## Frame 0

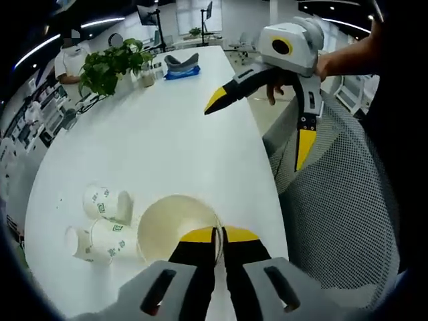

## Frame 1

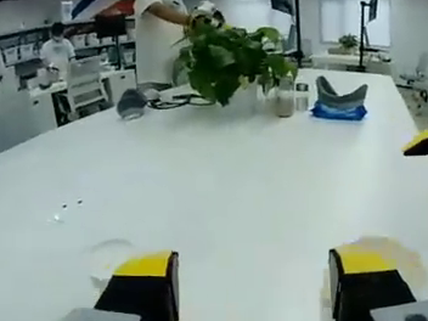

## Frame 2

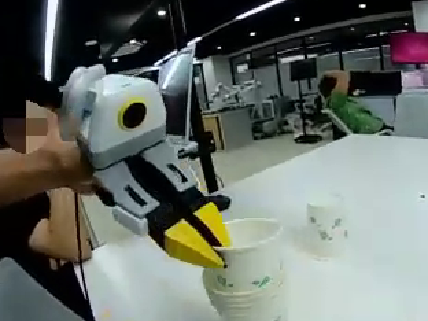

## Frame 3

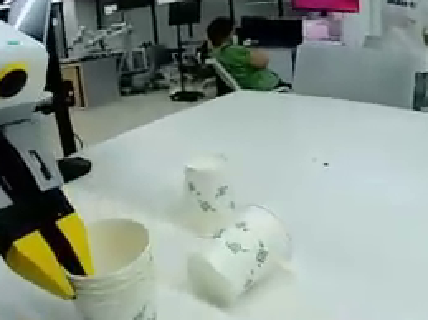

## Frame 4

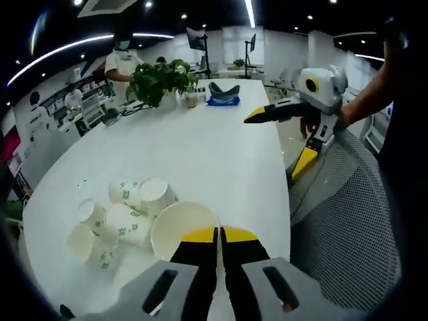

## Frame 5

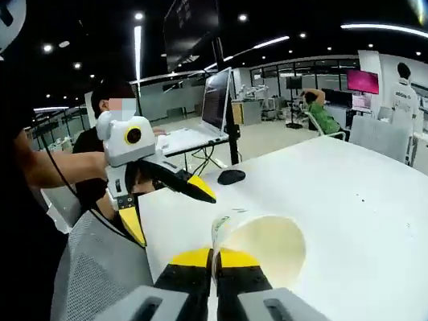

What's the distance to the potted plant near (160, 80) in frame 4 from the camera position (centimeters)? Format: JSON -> {"value_cm": 57}
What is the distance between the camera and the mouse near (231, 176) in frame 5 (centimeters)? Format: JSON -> {"value_cm": 61}
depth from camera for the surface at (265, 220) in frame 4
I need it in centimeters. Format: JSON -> {"value_cm": 23}
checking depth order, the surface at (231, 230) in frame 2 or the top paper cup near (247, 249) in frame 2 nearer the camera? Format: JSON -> {"value": "top paper cup near (247, 249) in frame 2"}
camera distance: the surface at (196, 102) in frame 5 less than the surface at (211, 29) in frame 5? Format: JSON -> {"value": false}
